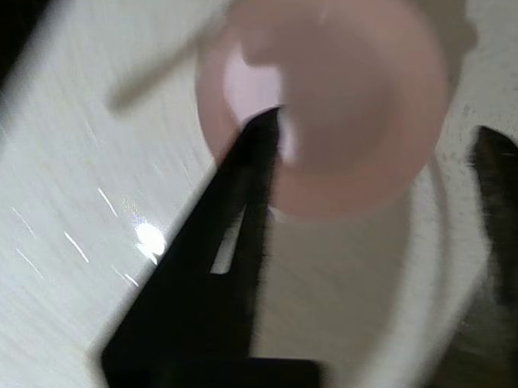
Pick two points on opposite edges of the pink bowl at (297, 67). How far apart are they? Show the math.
Physical span ≈ 13.9 cm
Edges: (225, 12), (424, 164)
Apparent span = √((424 - 225)² + (164 - 12)²) = 250 px
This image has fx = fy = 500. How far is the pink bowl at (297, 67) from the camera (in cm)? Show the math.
Distance = focal length × physical span / apparent span = 500 × 13.9 / 250 = 27.8 cm
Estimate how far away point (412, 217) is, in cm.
31.0
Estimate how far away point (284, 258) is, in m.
0.297
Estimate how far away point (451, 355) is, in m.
0.328
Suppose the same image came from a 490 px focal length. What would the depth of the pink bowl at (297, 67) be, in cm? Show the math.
Distance = focal length × physical span / apparent span = 490 × 13.9 / 250 = 27.2 cm
